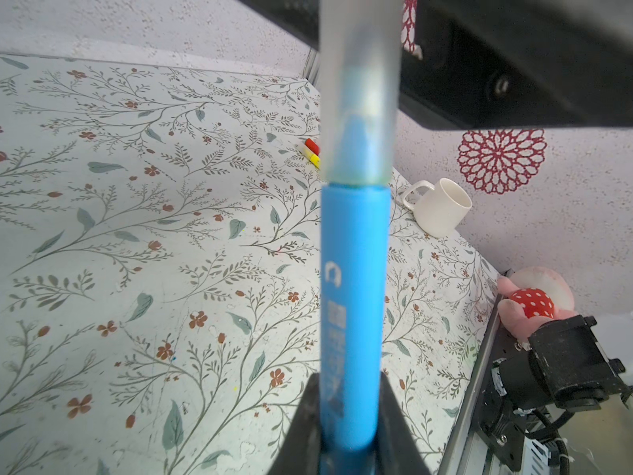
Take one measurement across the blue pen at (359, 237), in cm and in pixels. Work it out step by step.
Real size ≈ 1.4 cm
Opposite edges: (321, 237), (387, 237)
Apparent size = 387 - 321 = 66 px
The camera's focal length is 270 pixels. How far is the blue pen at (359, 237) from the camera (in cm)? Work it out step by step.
Distance from the camera = focal length * real size / apparent size = 270 * 1.4 / 66 = 5.7 cm
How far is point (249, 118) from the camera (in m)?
0.509
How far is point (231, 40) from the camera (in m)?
0.580
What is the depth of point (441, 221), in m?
0.535
